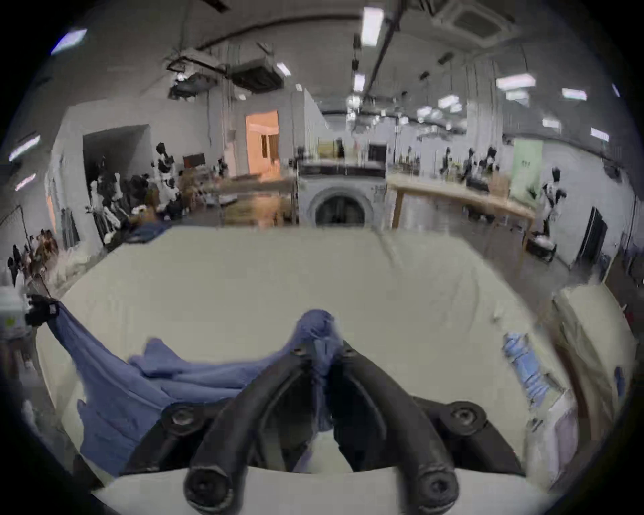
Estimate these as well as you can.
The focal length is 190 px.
Q: The point at <411, 139> is how far from the camera? Answer in a sentence.
A: The point at <411, 139> has a depth from the camera of 5.95 m.
Q: How much distance separates the camera from the point at <231, 369>? Answer in a sentence.
A: The point at <231, 369> has a depth from the camera of 0.26 m.
Q: What's the 3D distance the point at <250, 362> to the point at <273, 162>? Answer in a sentence.
A: The direct distance between the point at <250, 362> and the point at <273, 162> works out to 6.42 m.
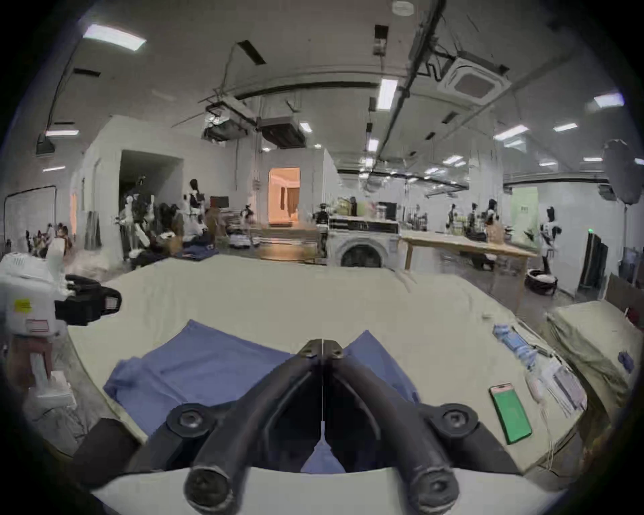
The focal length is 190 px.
Q: The point at <317, 182> is how far from the camera? Answer in a sentence.
A: The point at <317, 182> has a depth from the camera of 6.12 m.
Q: How much distance separates the camera from the point at <343, 254>? Answer in a sentence.
A: The point at <343, 254> has a depth from the camera of 1.58 m.
Q: What's the 3D distance the point at <317, 182> to the point at <365, 170>? Answer in a sentence.
A: The direct distance between the point at <317, 182> and the point at <365, 170> works out to 2.77 m.
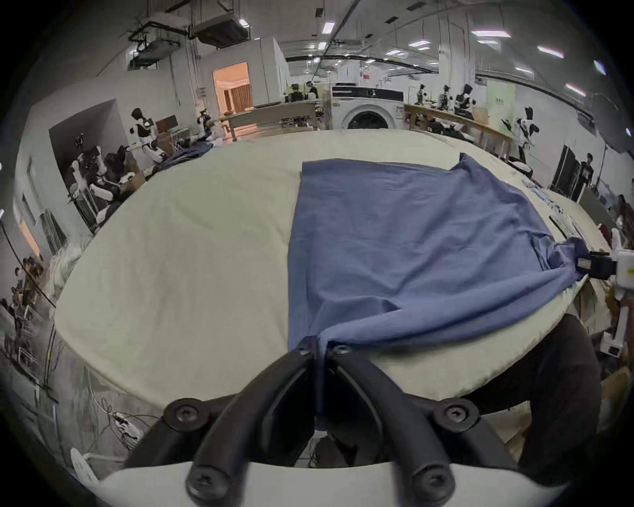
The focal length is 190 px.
Q: The point at <270, 321> is how far from the camera? Answer in a sentence.
A: The point at <270, 321> has a depth from the camera of 0.17 m.
Q: How much distance separates the camera from the point at <174, 318>? Answer in a sentence.
A: The point at <174, 318> has a depth from the camera of 0.17 m.
Q: What's the 3D distance the point at <199, 288> to the point at <212, 106>? Answer in a sentence.
A: The direct distance between the point at <199, 288> and the point at <212, 106> works out to 6.77 m.
